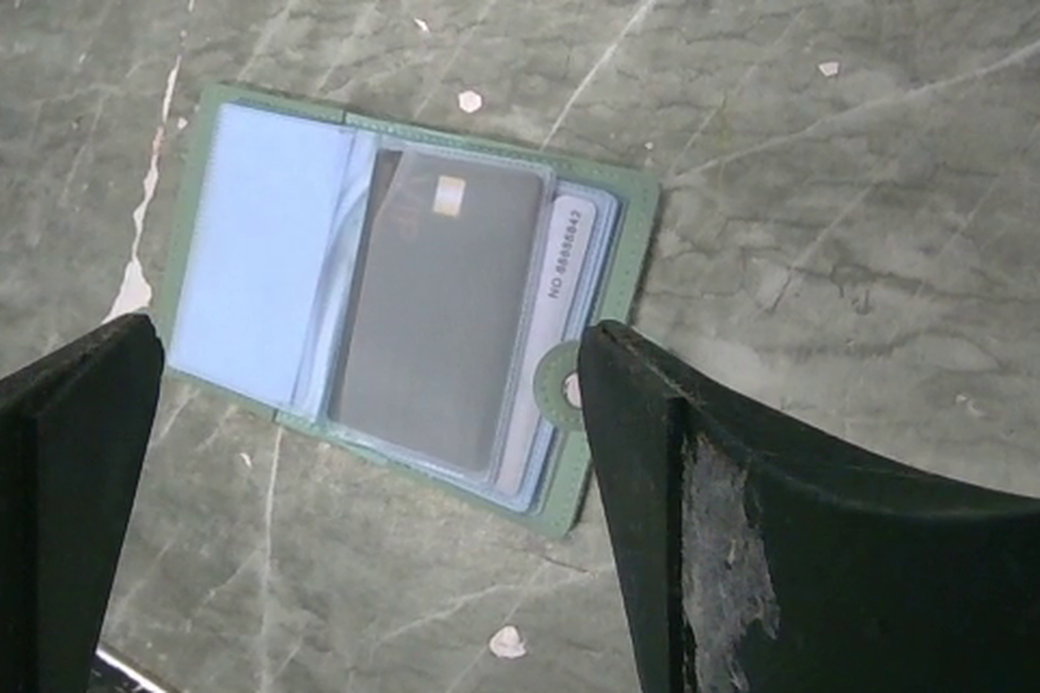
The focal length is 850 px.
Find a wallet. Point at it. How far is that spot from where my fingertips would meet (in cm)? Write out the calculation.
Where the fingertips would meet: at (382, 327), depth: about 14.9 cm
Wallet: at (387, 286), depth: about 26.6 cm
Ahead = object depth - fingertip depth = 26.6 - 14.9 = 11.7 cm
Right of the fingertips: about -0.1 cm
Down from the fingertips: about 0.0 cm
Total distance = sqrt(ahead^2 + right^2 + down^2) = sqrt(11.7^2 + (-0.1)^2 + 0.0^2) = 11.7 cm
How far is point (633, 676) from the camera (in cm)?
22.8
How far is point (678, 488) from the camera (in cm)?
9.5
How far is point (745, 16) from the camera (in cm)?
22.3
